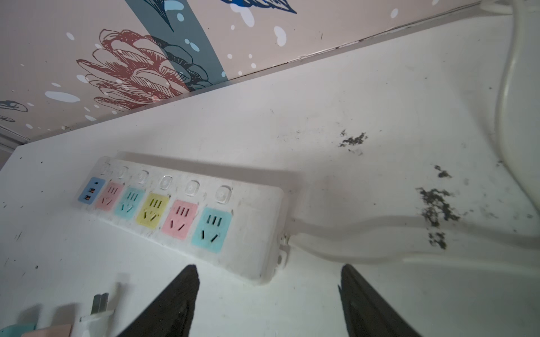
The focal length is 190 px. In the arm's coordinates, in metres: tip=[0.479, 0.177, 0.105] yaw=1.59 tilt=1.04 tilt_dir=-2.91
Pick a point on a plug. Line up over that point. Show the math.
Plug: pixel (98, 309)
Where the gripper would land: (300, 278)
Error right in the image ≈ -0.196 m
Error up in the image ≈ -0.022 m
Image right, in the arm's axes = (cos(yaw), sin(yaw)) = (cos(1.59), sin(1.59)) = (-0.019, 1.000)
Image up, in the arm's axes = (-sin(yaw), cos(yaw)) = (-1.000, -0.019)
Move = error right × image right + error up × image up = -0.196 × (-0.019, 1.000) + (-0.022) × (-1.000, -0.019) = (0.026, -0.196) m
Target = tip + move = (0.479, 0.177) + (0.026, -0.196) = (0.505, -0.019) m
Length of the move = √(0.026² + (-0.196)²) = 0.198 m
Lined up before the move (within 0.02 m)? 0.198 ≥ 0.02, so no
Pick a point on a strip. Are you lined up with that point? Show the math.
Strip: pixel (256, 222)
Where the gripper would land: (300, 278)
Error right in the image ≈ -0.029 m
Error up in the image ≈ 0.042 m
Image right, in the arm's axes = (cos(yaw), sin(yaw)) = (cos(1.59), sin(1.59)) = (-0.019, 1.000)
Image up, in the arm's axes = (-sin(yaw), cos(yaw)) = (-1.000, -0.019)
Move = error right × image right + error up × image up = -0.029 × (-0.019, 1.000) + 0.042 × (-1.000, -0.019) = (-0.041, -0.030) m
Target = tip + move = (0.479, 0.177) + (-0.041, -0.030) = (0.438, 0.147) m
Length of the move = √((-0.041)² + (-0.030)²) = 0.051 m
Lined up (within 0.02 m)? 0.051 ≥ 0.02, so no
